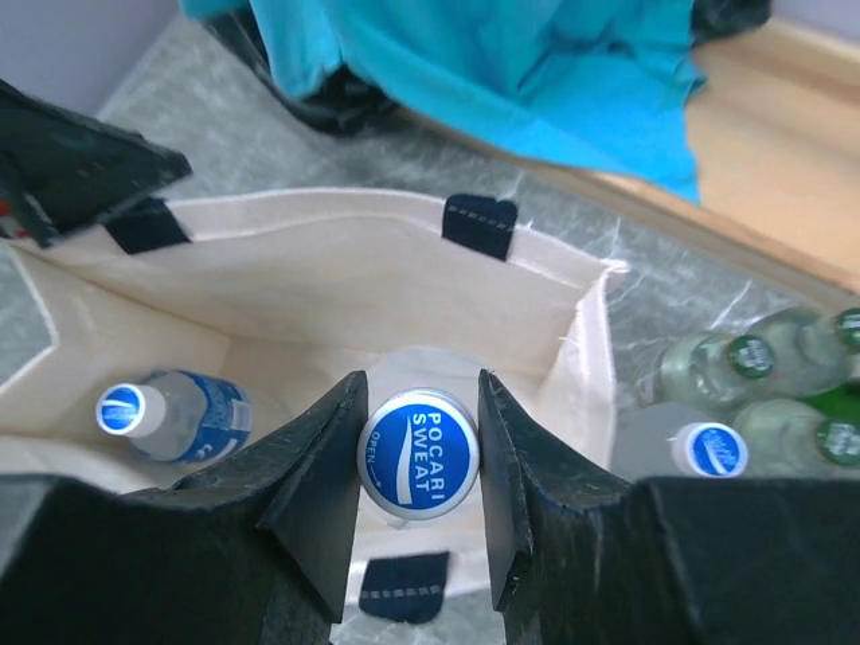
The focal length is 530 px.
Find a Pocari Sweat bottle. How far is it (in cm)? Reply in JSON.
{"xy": [186, 417], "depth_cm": 33.7}
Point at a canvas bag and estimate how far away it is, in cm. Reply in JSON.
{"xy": [293, 289], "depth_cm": 38.4}
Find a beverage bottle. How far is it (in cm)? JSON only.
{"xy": [813, 346], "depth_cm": 34.0}
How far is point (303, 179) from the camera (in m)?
0.574
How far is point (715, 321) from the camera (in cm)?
49.1
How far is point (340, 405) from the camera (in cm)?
11.6
